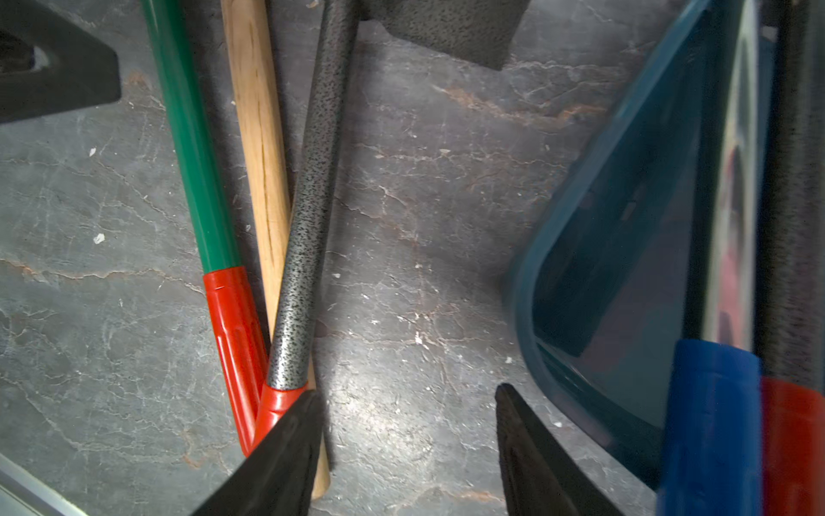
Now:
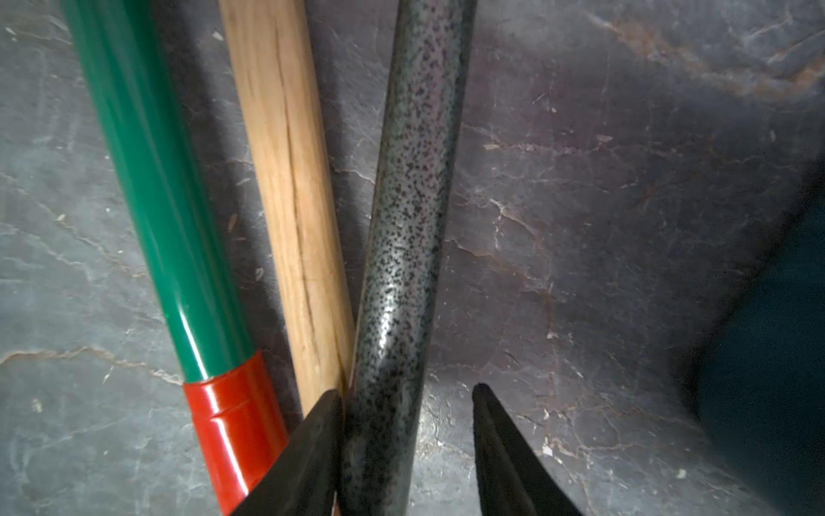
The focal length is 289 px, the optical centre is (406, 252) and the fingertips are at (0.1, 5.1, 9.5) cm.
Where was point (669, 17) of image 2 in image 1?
[479, 85]
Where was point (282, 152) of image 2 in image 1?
[259, 157]
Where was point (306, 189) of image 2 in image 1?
[270, 175]
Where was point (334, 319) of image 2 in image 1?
[282, 243]
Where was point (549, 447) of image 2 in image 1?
[419, 338]
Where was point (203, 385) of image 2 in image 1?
[212, 274]
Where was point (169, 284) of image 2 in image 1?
[199, 222]
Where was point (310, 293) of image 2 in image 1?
[270, 229]
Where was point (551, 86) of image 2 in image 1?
[413, 123]
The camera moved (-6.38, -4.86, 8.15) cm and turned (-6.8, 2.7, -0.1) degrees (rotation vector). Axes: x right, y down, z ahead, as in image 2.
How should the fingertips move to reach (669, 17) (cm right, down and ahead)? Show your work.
Same point in image 1: (479, 85)
Lens distortion: small
With the camera's turn undone = (479, 85) rotated by (6.8, -2.7, 0.1) degrees = (470, 38)
Disparity in x = 470 - 669 = -199 px
Pixels from centre = 470 - 406 = 64 px
Depth = (focal length * move right - pixels from centre * move ahead) / disparity = (289 * (-6.38) - 64 * 8.15) / (-199) = (-1843.82 - 521.6) / (-199) = -2365.42 / (-199) = 11.9 cm
Right of the camera ≈ 10.9 cm
Down from the camera ≈ -9.0 cm
From the fingertips = (right, down, depth) - fingertips = (10.9, -9.0, 11.9) - (0.1, 5.1, 9.5) = (10.8, -14.1, 2.4) cm
If I closed now, would that point be between the fingertips? no
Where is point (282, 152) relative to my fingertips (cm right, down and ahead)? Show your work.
Same point in image 1: (259, 157)
Lens distortion: small
With the camera's turn undone = (259, 157) rotated by (6.8, -2.7, 0.1) degrees = (234, 114)
Disparity in x = 234 - 282 = -48 px
Pixels from centre = 234 - 406 = -172 px
Depth = (focal length * move right - pixels from centre * move ahead) / disparity = (289 * (-6.38) - (-172) * 8.15) / (-48) = (-1843.82 - (-1401.8)) / (-48) = -442.02 / (-48) = 9.2 cm
Right of the camera ≈ -3.9 cm
Down from the camera ≈ -3.0 cm
From the fingertips = (right, down, depth) - fingertips = (-3.9, -3.0, 9.2) - (0.1, 5.1, 9.5) = (-4.0, -8.1, -0.3) cm
If I closed now, would that point be between the fingertips? no
